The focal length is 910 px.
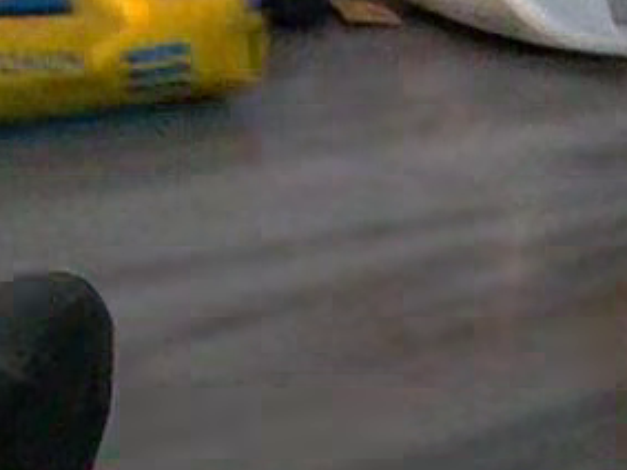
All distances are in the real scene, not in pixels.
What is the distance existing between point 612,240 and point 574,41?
24.4cm

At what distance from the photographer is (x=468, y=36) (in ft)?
2.067

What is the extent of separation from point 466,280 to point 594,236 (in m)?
0.068

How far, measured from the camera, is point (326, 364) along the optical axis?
256 millimetres

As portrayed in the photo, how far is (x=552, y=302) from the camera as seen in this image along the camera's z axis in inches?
11.50

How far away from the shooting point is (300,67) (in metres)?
0.548

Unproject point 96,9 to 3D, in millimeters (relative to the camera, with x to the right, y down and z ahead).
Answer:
(-105, -108, 442)

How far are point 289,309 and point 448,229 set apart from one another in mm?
86

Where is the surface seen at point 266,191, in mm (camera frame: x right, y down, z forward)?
(-19, -18, 372)

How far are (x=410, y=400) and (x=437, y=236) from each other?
0.351 ft

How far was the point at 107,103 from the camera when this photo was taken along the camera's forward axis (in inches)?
17.38

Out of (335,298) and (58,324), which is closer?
(58,324)

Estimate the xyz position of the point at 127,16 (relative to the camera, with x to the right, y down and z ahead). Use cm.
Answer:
(-8.9, -10.4, 43.8)

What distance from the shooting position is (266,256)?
31.9 centimetres

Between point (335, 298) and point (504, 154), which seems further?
point (504, 154)

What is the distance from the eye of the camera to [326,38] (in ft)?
2.001

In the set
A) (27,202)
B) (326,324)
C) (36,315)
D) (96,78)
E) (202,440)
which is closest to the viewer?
(36,315)

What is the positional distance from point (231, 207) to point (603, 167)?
17.4cm

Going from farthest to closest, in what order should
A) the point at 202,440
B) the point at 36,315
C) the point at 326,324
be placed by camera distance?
the point at 326,324 → the point at 202,440 → the point at 36,315

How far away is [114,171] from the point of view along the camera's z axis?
0.389 m

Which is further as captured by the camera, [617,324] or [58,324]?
[617,324]

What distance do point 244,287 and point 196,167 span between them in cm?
11.3

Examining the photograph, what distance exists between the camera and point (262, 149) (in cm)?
41.6
